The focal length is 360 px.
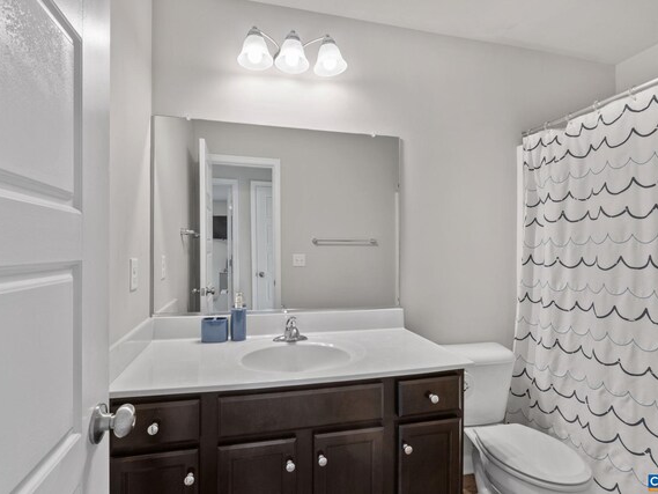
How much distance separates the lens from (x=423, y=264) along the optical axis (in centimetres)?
191

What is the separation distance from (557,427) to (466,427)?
0.45 metres

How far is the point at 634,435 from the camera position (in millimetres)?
1472

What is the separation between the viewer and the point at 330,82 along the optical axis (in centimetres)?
176

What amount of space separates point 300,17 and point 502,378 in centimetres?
202

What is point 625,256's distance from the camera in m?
1.50

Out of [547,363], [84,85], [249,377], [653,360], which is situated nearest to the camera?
[84,85]

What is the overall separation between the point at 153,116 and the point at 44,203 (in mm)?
1224

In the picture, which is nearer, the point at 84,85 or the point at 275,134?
the point at 84,85

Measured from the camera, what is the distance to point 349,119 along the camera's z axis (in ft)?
5.93

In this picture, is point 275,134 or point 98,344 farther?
point 275,134

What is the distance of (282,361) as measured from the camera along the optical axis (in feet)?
4.80

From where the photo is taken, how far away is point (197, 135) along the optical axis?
5.26 feet

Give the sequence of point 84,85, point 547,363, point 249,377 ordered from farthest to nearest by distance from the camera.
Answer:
point 547,363 → point 249,377 → point 84,85

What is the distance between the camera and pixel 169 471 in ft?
3.29

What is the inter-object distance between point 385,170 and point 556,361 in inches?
50.1

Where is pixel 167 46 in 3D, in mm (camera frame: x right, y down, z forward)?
(-716, -883, 1548)

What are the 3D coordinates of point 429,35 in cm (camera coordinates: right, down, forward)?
(54, -113, 192)

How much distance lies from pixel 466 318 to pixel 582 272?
58 centimetres

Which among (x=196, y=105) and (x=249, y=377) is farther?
(x=196, y=105)

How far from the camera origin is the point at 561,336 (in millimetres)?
1769

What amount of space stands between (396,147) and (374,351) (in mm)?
1034

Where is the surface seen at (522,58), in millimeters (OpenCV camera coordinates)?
(1108, -1084, 2084)
